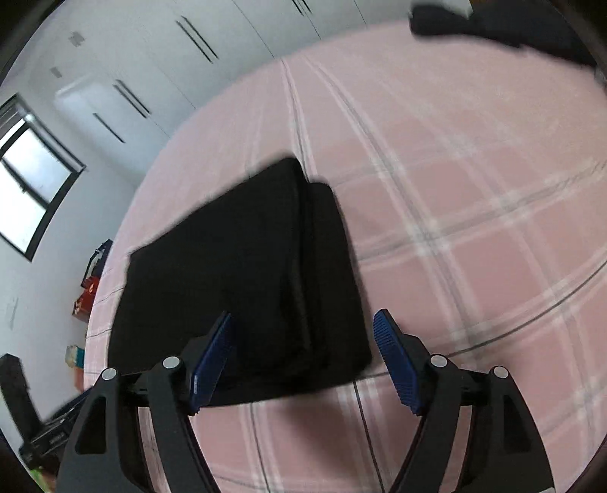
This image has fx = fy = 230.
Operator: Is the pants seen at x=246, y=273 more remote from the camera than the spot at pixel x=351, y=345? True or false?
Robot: True.
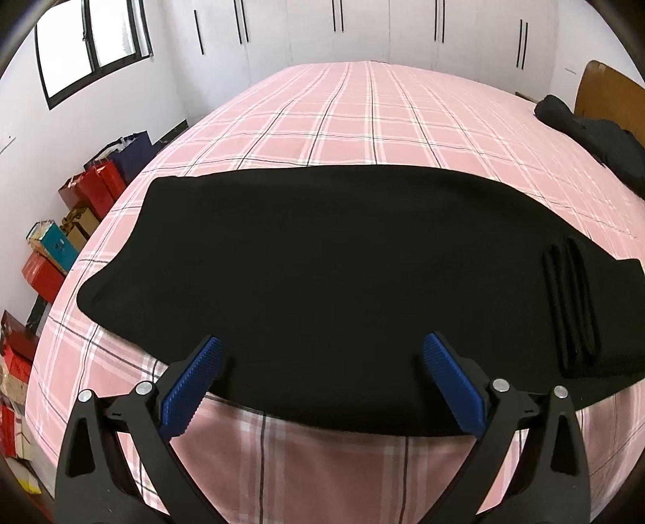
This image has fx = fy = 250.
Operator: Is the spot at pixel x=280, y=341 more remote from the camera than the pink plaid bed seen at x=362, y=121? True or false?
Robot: False.
